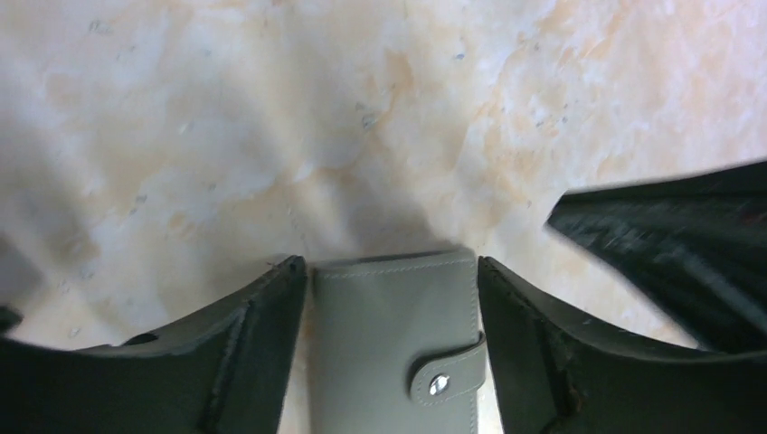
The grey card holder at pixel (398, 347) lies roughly 0.03 m from the fingertips.
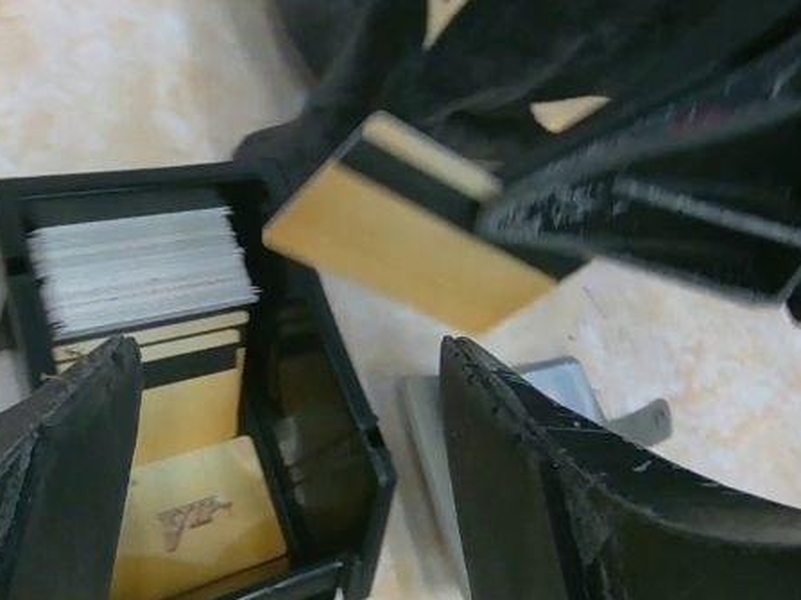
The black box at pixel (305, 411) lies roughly 0.18 m from the fingertips.
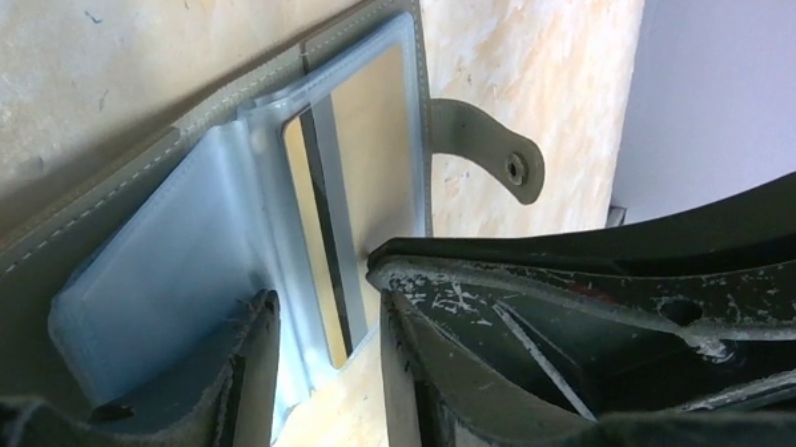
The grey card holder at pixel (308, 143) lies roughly 0.04 m from the fingertips.
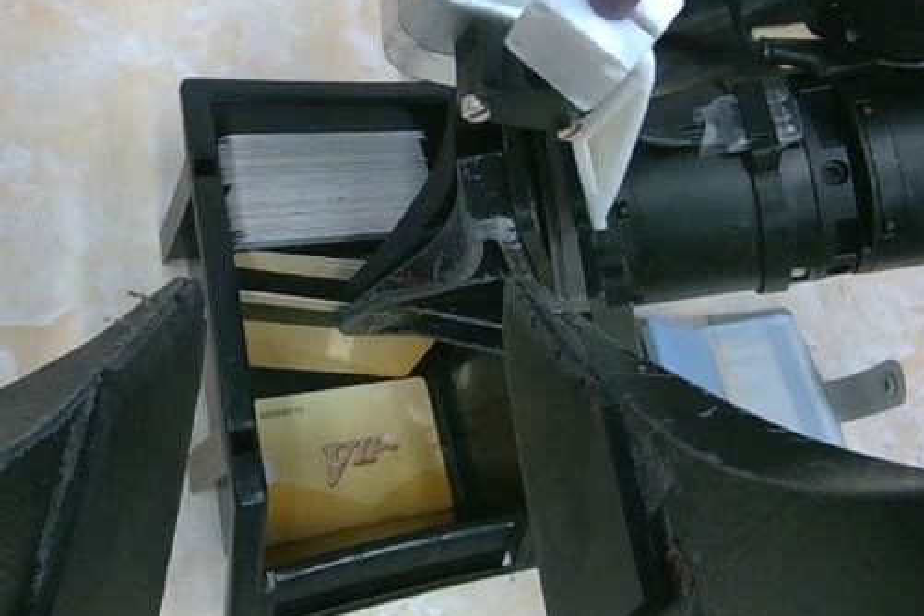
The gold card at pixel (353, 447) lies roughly 0.19 m from the fingertips.
